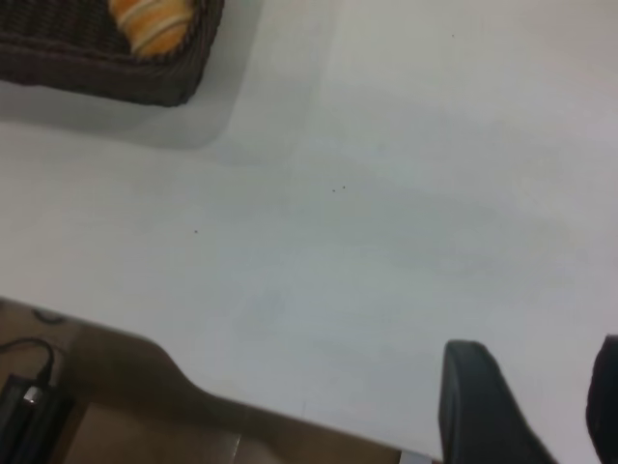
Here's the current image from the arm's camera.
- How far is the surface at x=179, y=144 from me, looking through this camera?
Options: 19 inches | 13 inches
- 19 inches
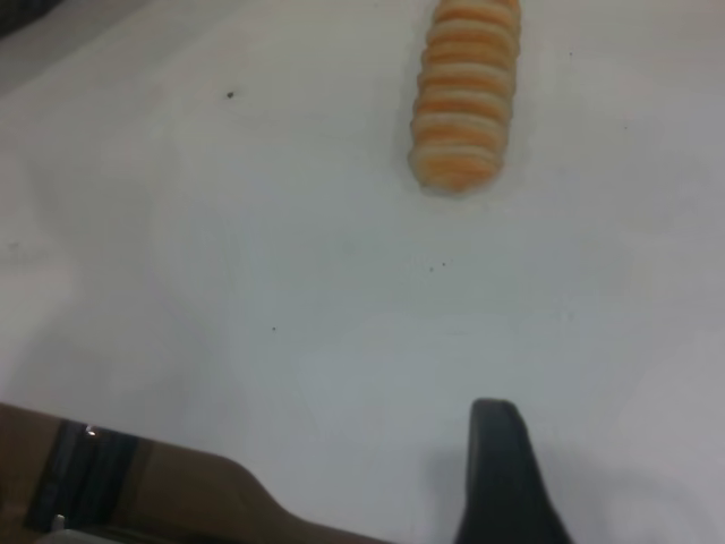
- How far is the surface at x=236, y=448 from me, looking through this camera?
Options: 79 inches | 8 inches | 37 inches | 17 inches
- 17 inches
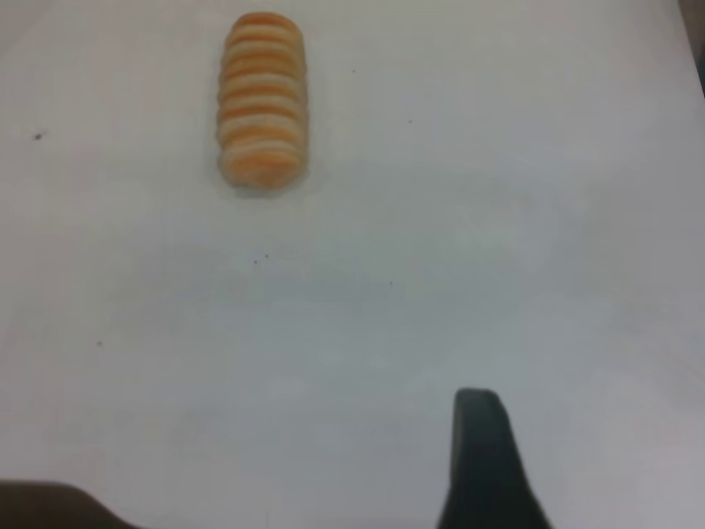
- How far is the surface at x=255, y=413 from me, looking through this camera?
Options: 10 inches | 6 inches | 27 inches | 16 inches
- 16 inches
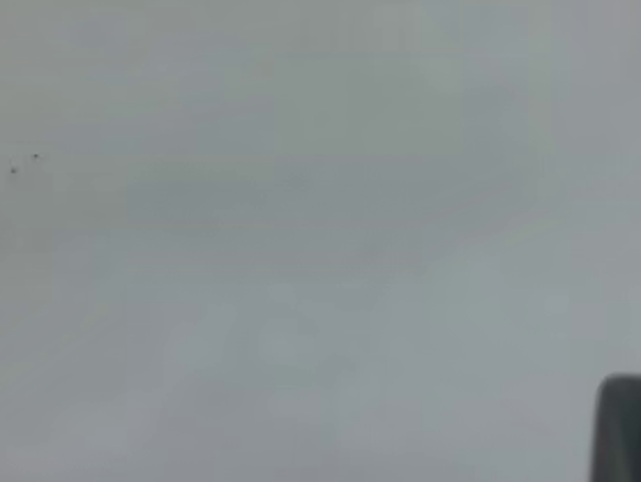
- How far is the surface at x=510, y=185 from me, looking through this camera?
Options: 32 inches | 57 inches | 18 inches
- 18 inches
